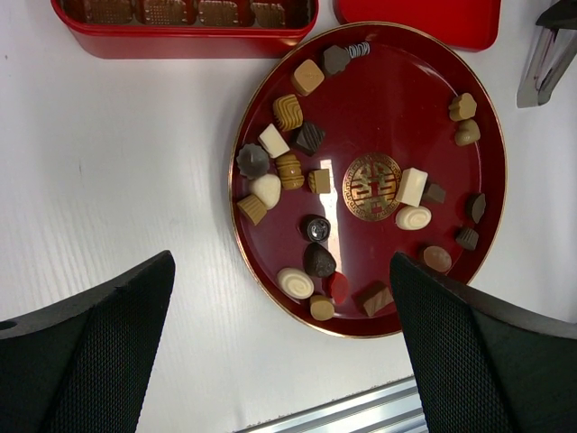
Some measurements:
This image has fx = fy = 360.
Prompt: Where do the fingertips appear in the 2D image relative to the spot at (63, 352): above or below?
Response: In the 2D image, the fingertips are above the spot at (63, 352).

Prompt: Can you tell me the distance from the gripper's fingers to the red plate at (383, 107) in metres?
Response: About 0.263 m straight-line.

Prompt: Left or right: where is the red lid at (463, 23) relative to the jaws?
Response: right

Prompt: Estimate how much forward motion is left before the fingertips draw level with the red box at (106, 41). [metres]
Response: 0.172 m along the approach axis.

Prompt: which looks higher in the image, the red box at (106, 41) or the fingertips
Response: In the image, the red box at (106, 41) appears higher than the fingertips.

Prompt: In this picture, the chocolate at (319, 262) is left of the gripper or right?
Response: Hmm, right.

